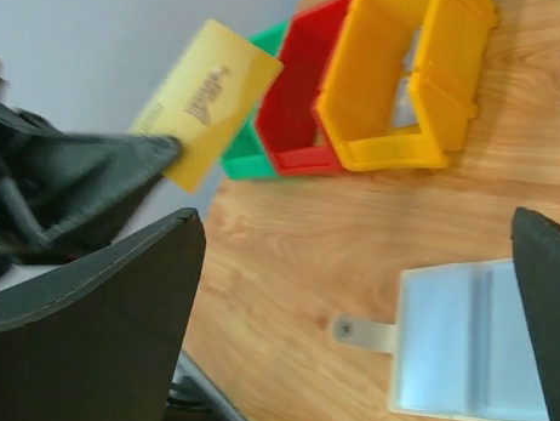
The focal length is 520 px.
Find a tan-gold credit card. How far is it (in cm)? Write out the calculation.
Location: (205, 98)
Endpoints: (165, 78), (238, 130)
Size in the image = sqrt((238 - 165)^2 + (130 - 78)^2) = 90 px
Actual size: about 5.1 cm
Depth = focal length * actual size / size in the image = 520 * 5.1 / 90 = 29.5 cm
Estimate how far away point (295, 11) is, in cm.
82.2
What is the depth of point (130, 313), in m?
0.104
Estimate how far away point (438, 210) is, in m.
0.422
